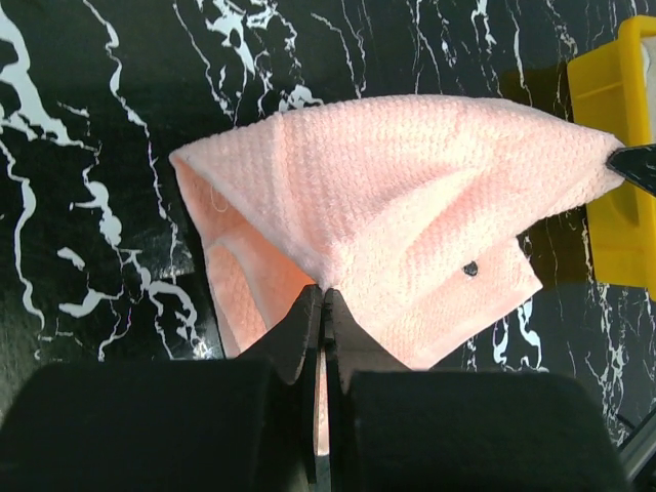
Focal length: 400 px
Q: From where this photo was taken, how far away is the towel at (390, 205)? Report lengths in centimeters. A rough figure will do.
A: 18 cm or so.
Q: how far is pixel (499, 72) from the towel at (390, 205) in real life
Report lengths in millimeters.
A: Close to 224 mm.
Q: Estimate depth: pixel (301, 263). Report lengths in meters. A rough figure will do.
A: Roughly 0.15 m.
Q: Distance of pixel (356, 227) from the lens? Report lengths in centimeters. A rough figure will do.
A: 17 cm or so.
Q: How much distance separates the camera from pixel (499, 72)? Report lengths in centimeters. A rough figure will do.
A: It's roughly 33 cm from the lens.
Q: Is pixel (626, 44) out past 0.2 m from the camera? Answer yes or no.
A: Yes.
